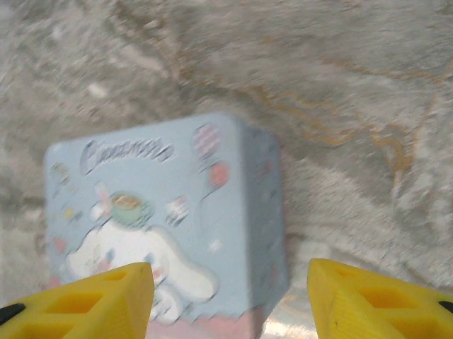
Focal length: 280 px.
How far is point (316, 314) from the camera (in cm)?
8.8
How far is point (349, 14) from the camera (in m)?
0.183
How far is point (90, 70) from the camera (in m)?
0.308
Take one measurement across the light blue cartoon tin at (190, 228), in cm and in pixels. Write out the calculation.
Real span ≈ 18.3 cm
Opposite edges: (47, 239), (282, 222)
Apparent span = √((282 - 47)² + (239 - 222)²) = 236 px
